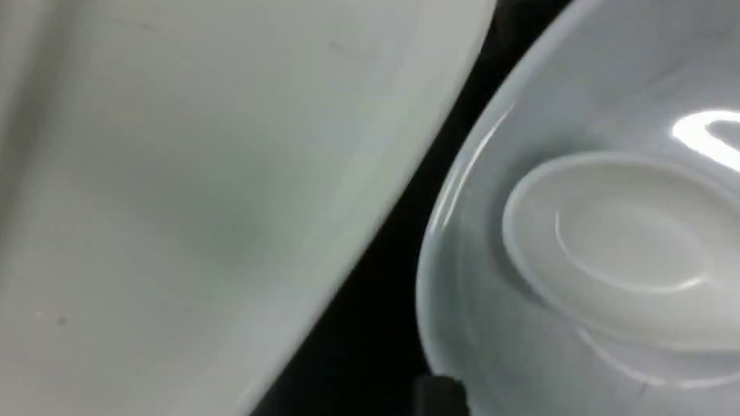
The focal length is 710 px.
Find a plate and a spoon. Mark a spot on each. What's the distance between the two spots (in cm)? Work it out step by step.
Plate: at (677, 73), depth ≈ 15.0 cm
Spoon: at (638, 247), depth ≈ 16.3 cm
Difference in the image plane ≈ 3.6 cm
Depth difference = 16.3 - 15.0 = 1.3 cm
Straight-line distance = sqrt(difference in the image plane^2 + depth difference^2) = sqrt(3.6^2 + 1.3^2) = 3.8 cm
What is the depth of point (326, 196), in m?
0.157
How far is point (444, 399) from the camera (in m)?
0.104
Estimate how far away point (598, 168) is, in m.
0.159
